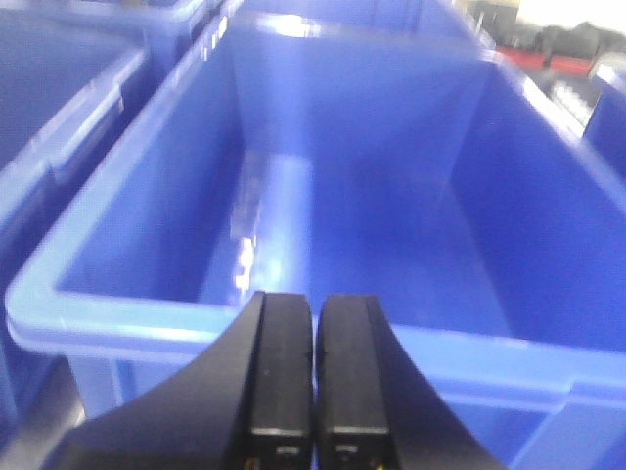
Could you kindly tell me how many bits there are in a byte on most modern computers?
Eight bits
Please report how much more distance separates the camera from the spot at pixel (449,216) than from the spot at pixel (608,384).
0.383 m
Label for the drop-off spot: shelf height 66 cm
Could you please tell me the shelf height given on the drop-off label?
66 cm
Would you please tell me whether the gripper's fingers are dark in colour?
Yes, the gripper's fingers are dark.
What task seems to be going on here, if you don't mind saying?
Possibly picking from or placing into bins
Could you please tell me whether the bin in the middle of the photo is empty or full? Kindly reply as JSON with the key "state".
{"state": "empty"}
